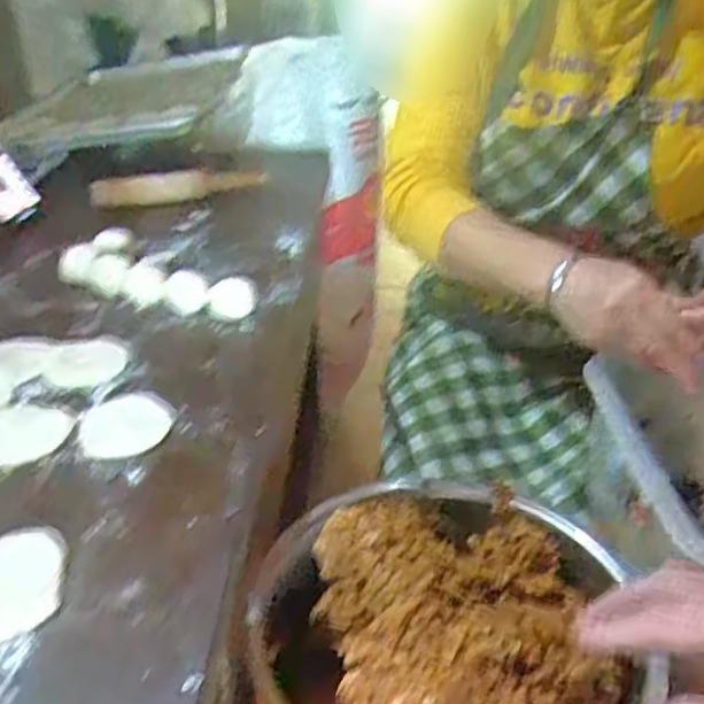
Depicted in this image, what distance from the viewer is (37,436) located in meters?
0.595

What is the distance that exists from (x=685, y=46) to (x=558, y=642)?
0.724m

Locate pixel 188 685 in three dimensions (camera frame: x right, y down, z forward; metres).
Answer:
(-0.086, 0.176, 0.388)

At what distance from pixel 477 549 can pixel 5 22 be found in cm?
131.5

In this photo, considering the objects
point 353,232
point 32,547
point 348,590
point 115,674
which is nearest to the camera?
point 115,674

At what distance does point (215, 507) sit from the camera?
526mm

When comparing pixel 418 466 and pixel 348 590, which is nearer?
pixel 348 590

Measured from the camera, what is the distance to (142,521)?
493 millimetres

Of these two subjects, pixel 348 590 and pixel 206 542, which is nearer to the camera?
pixel 206 542

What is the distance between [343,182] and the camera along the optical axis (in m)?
1.484

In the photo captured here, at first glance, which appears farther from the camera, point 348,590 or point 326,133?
point 326,133

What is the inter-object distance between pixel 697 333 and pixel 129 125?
96.9 cm

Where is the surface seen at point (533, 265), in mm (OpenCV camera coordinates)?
(174, -82, 728)

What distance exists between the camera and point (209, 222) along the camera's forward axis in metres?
1.097

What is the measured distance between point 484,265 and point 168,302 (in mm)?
337

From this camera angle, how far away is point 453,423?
32.84 inches

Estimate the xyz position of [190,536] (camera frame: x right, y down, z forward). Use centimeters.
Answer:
(-10.6, 12.1, 48.5)

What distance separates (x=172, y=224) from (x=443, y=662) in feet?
2.634

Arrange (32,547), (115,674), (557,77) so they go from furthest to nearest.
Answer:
(557,77) → (32,547) → (115,674)

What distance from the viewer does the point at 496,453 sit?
32.93 inches

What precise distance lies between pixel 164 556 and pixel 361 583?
0.567 feet

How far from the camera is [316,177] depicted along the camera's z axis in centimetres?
159.2

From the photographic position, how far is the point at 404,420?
2.753ft
